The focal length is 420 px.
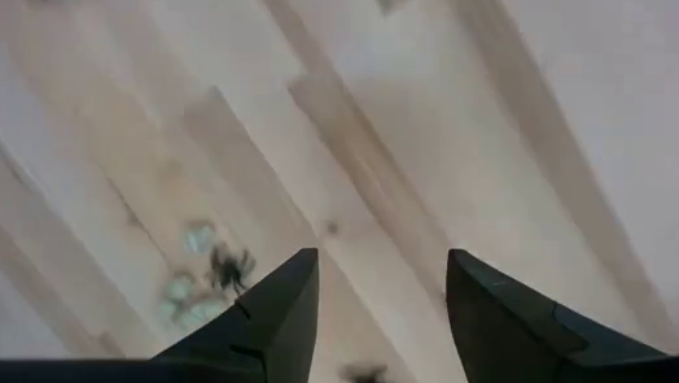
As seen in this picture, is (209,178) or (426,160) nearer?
(426,160)

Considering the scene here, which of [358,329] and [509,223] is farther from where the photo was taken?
[358,329]

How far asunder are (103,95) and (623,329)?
291mm

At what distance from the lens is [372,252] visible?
0.218 m

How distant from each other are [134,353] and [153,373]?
0.282m

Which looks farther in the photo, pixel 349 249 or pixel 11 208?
pixel 11 208

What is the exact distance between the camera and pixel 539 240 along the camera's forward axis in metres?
0.198

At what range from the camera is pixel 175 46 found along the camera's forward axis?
0.686 ft

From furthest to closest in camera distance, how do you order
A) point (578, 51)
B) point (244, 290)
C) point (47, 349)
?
point (47, 349) → point (244, 290) → point (578, 51)

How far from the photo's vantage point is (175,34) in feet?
0.680

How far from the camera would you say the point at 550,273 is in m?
0.201

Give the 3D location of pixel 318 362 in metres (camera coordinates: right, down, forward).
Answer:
(-0.012, 0.101, 0.246)

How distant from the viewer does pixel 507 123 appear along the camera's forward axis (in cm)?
18.6

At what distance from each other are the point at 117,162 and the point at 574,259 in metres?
0.243

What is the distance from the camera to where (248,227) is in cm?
23.0

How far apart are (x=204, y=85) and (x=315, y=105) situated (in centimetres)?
5.8

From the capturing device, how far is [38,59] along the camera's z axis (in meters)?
0.227

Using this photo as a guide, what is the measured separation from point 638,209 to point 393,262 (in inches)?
4.54

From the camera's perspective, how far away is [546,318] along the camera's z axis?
0.068m

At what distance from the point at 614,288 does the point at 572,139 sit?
0.077 m

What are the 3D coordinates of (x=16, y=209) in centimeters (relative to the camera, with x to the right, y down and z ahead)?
(-19.7, 1.1, 26.1)

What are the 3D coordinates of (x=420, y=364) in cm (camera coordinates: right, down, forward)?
(4.5, 9.6, 23.1)

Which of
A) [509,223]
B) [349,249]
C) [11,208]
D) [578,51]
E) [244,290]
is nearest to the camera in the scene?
[578,51]
